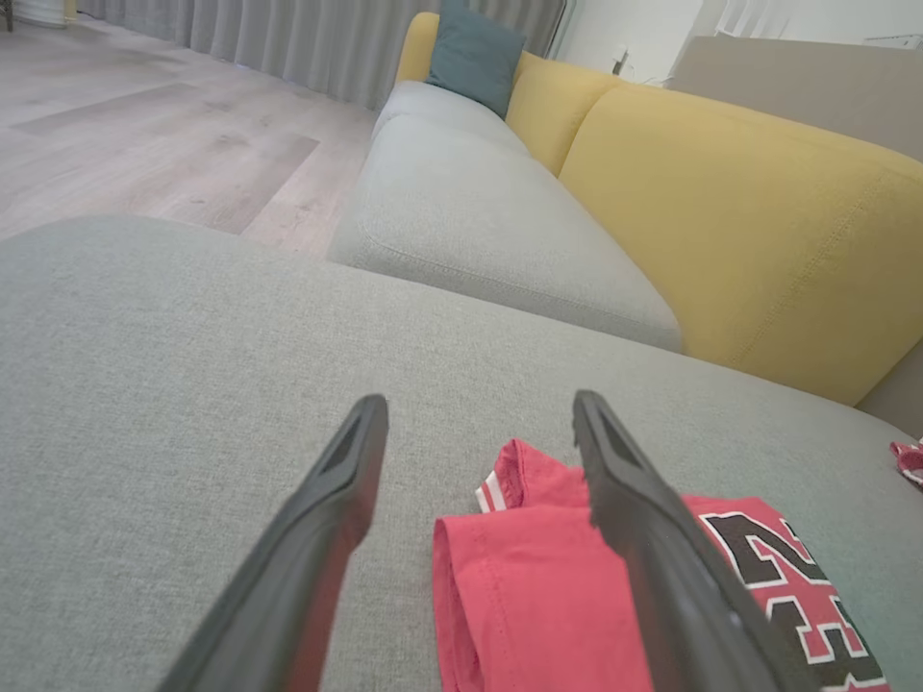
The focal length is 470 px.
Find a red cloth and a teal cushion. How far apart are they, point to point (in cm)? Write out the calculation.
Red cloth: at (536, 611), depth ≈ 18.8 cm
Teal cushion: at (475, 56), depth ≈ 240.2 cm
Gap across the image ≈ 171.2 cm
Depth gap = 240.2 − 18.8 = 221.4 cm
Distance = √(gap across the image² + depth gap²) = √(171.2² + 221.4²) = 279.9 cm
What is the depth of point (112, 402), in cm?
23.3
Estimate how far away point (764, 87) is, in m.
1.221
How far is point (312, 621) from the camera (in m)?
0.064
